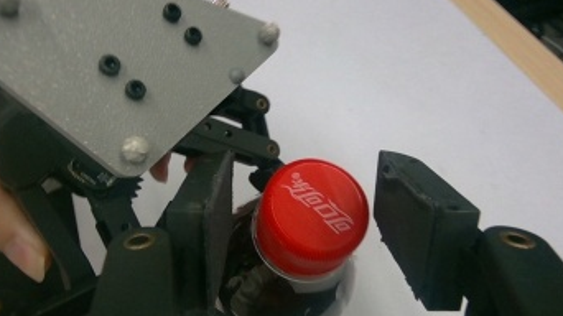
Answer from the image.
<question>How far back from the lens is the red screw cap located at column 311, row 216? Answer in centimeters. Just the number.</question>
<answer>8.4</answer>
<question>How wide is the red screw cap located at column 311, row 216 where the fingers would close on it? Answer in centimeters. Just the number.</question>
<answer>2.7</answer>
